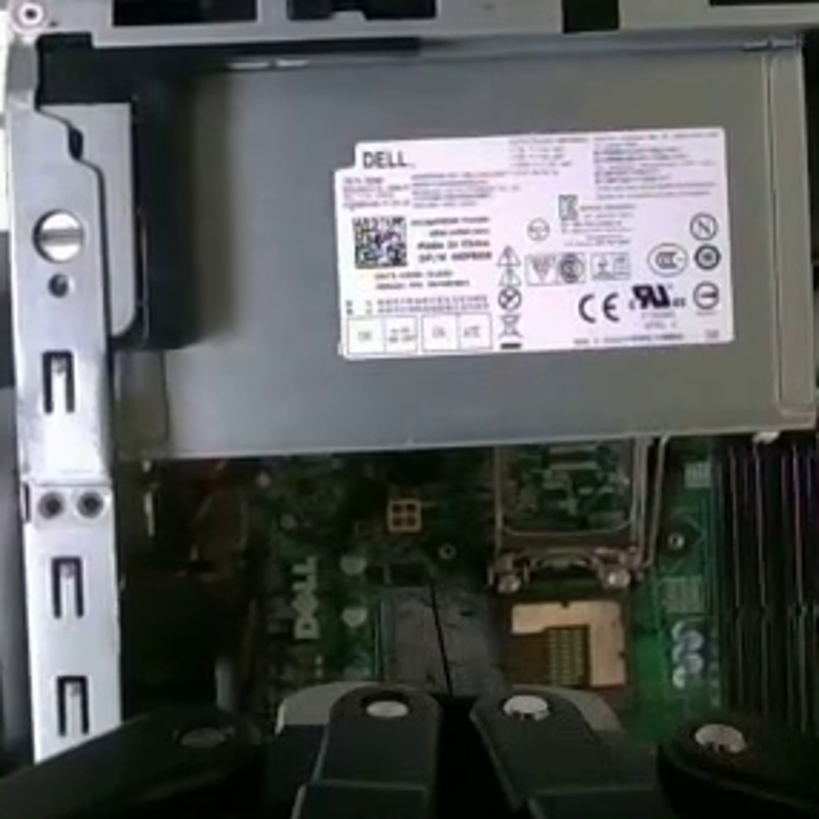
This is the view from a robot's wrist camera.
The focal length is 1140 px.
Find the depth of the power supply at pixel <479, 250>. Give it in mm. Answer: 223 mm
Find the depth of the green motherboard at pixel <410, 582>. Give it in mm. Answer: 363 mm
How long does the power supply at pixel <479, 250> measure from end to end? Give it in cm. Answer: 12 cm
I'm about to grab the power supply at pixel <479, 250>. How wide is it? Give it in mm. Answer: 77 mm
